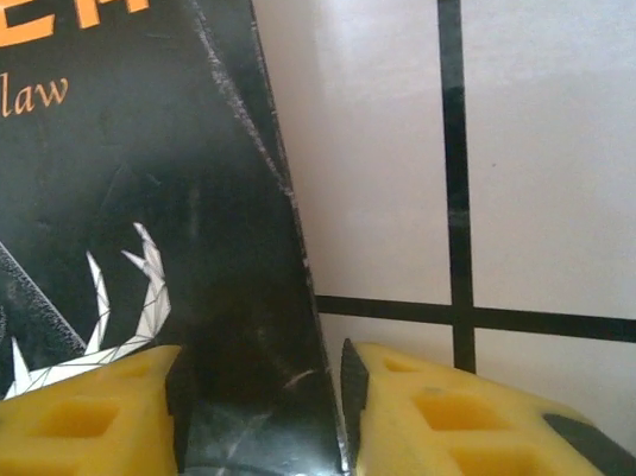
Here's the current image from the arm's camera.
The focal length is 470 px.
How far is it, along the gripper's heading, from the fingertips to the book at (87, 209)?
The book at (87, 209): 31 millimeters.
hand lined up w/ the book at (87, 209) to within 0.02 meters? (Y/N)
N
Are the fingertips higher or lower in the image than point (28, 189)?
The fingertips are lower in the image.
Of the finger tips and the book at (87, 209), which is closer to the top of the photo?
The book at (87, 209) is closer to the top edge than the finger tips.
